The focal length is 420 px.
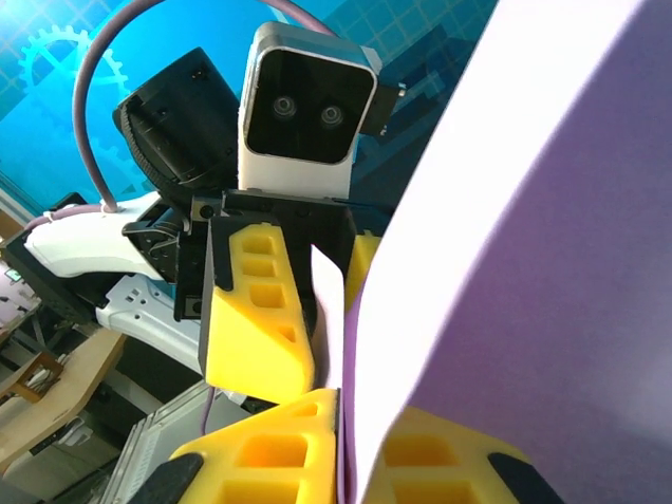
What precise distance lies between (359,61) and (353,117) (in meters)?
0.021

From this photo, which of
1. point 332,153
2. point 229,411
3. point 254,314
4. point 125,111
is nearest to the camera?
point 254,314

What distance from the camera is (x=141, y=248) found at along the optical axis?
0.304 meters

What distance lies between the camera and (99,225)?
0.345 metres

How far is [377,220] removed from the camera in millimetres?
174

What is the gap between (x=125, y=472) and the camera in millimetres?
839

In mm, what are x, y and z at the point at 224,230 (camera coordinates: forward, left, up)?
(143, 38, 7)

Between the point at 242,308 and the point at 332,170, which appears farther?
the point at 332,170

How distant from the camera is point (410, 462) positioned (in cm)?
7.0

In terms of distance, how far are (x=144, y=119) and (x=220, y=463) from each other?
203mm

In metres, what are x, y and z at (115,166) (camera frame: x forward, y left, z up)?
(0.644, 0.344, 0.134)

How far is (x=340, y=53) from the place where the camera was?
0.483 ft

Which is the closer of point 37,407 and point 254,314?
point 254,314

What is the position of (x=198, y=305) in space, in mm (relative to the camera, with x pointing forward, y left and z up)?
(189, 63, -25)

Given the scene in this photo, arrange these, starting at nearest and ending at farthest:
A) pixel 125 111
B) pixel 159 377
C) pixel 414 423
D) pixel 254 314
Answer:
pixel 414 423 < pixel 254 314 < pixel 125 111 < pixel 159 377

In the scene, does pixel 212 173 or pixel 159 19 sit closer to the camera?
pixel 212 173

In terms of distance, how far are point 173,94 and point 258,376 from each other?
16.3 centimetres

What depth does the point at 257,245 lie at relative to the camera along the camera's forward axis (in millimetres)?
146

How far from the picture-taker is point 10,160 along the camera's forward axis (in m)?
0.636

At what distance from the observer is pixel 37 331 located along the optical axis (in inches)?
71.42

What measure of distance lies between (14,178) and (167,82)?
23.89 inches

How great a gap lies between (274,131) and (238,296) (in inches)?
2.89

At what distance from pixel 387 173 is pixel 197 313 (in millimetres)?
601
